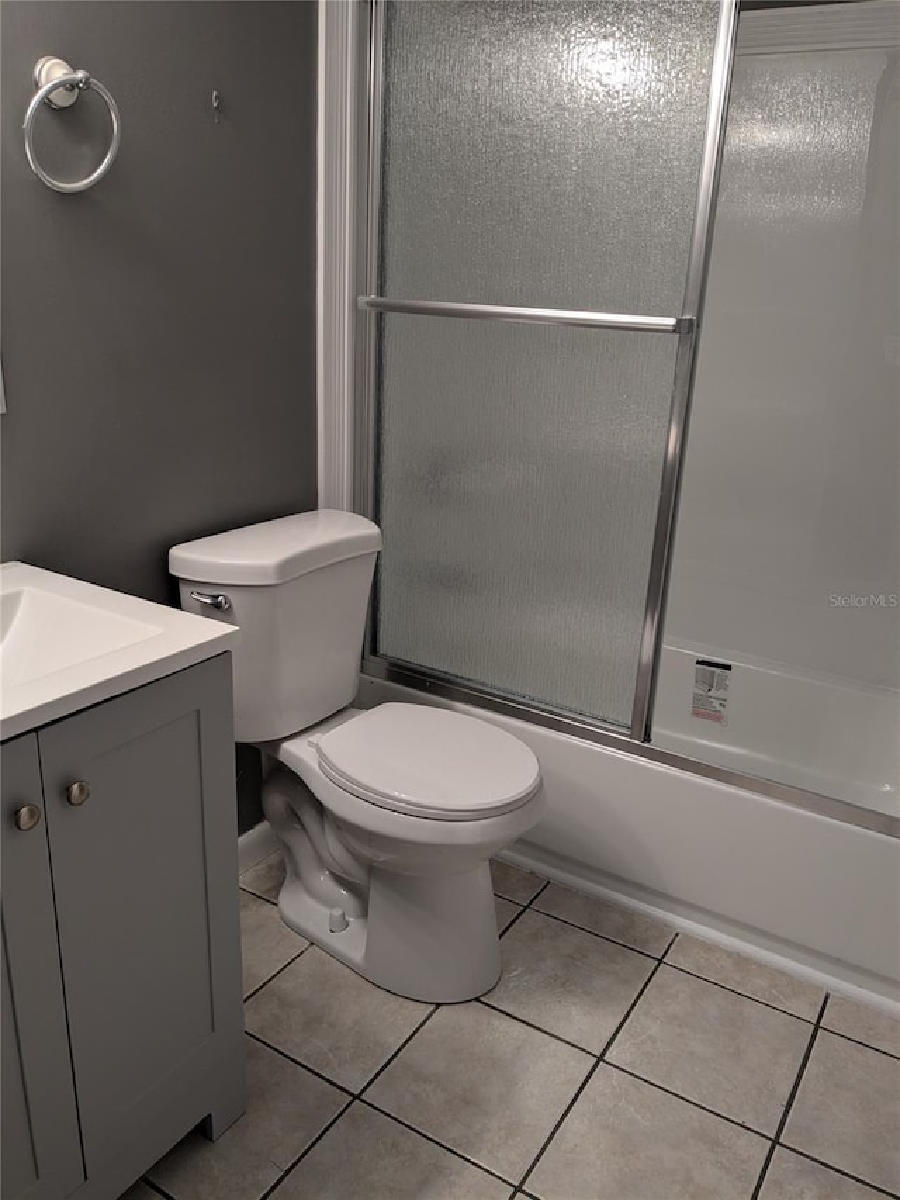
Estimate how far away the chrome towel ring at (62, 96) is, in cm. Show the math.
Edges: (59, 58), (59, 194)
Actual size ≈ 20.4 cm
Apparent size = 194 − 58 = 136 px
Focal length ≈ 960 px
Depth = focal length × actual size ÷ apparent size = 960 × 20.4 ÷ 136 = 144.0 cm
